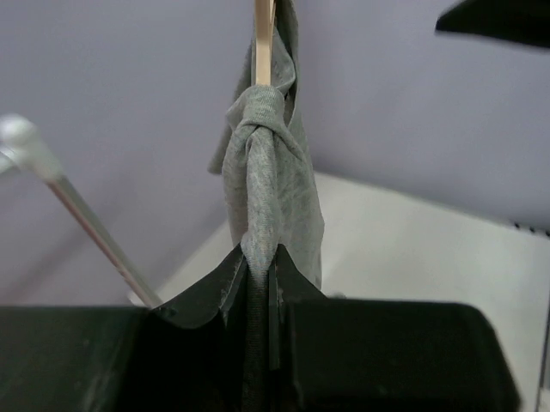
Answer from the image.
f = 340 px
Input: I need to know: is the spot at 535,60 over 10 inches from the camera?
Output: Yes.
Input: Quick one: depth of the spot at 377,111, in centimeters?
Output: Depth: 81.0 centimeters.
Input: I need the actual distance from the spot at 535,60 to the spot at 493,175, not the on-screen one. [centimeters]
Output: Approximately 25.3 centimeters.
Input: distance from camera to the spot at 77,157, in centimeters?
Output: That's 56.0 centimeters.
